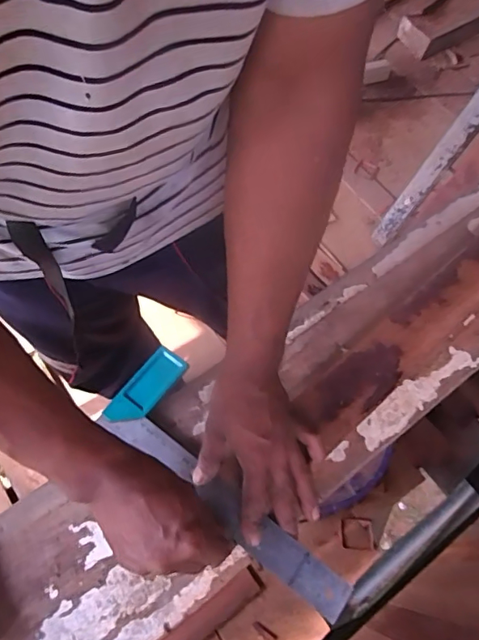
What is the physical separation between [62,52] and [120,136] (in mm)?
64

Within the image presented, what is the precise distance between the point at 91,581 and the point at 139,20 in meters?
0.46

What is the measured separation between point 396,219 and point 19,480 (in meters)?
1.15

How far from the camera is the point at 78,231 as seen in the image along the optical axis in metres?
0.44

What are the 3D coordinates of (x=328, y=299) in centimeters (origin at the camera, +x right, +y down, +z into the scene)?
(11.0, -2.5, 60.7)

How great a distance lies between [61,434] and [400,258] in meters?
0.47

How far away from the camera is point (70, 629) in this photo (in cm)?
45.1

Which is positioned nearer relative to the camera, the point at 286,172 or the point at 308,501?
the point at 286,172

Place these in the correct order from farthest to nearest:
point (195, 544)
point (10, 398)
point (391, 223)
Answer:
point (391, 223) > point (195, 544) > point (10, 398)

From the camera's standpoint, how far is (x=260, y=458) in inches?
17.88

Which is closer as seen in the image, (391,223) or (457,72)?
(391,223)

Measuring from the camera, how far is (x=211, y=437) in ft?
1.57

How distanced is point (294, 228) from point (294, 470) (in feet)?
0.81

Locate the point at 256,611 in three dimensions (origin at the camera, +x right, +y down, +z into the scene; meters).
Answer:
(0.036, 0.604, 1.028)

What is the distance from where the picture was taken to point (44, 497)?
501 mm

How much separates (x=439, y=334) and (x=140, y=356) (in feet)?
1.74

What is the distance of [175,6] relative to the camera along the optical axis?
221mm

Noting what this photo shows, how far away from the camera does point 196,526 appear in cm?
39.1

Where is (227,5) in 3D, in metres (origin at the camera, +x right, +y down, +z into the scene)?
(-0.005, -0.146, 0.230)

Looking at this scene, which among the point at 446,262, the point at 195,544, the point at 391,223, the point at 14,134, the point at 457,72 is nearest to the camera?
the point at 14,134

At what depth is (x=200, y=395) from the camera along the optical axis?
55.0cm

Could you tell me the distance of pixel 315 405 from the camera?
53.5cm

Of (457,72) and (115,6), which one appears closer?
(115,6)
